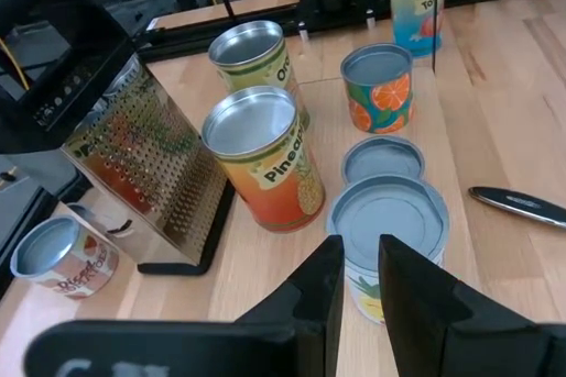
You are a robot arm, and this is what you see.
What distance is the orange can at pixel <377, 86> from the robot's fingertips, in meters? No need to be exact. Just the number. 0.22
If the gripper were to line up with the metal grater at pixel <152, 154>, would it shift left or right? left
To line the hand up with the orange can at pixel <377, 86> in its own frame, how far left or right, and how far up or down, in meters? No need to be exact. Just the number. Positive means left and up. (-0.03, +0.03)
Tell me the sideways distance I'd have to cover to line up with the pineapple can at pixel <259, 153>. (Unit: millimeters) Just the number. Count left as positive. +52
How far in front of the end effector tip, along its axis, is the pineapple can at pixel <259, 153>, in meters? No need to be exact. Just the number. 0.12
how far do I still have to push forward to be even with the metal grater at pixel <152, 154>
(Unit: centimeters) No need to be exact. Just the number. 19
